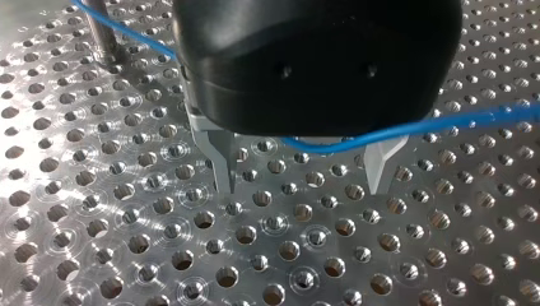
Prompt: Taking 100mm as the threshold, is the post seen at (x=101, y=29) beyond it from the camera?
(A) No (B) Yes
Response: (B)

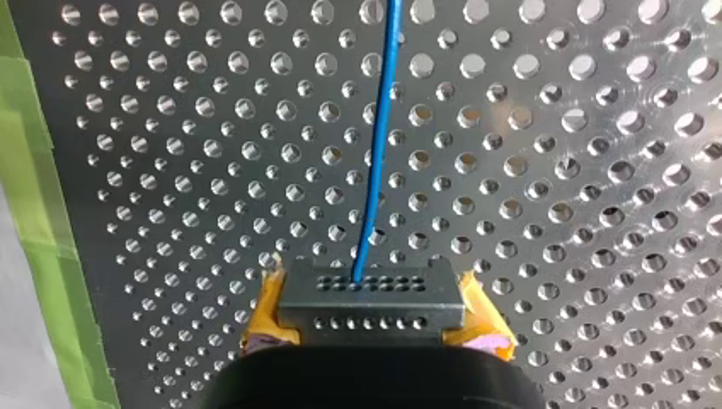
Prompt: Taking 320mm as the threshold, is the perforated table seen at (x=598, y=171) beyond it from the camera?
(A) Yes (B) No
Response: (B)

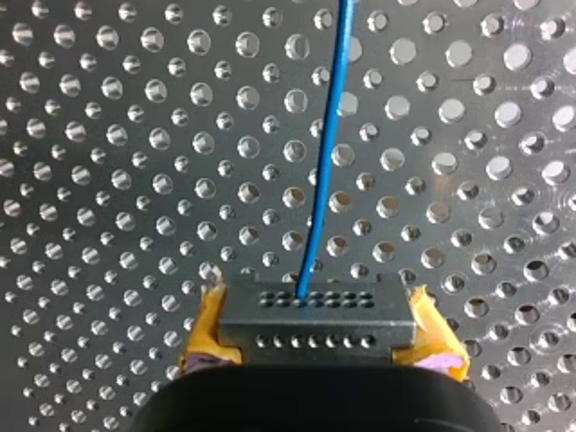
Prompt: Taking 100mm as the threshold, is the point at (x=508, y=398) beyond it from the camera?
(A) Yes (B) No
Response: (A)

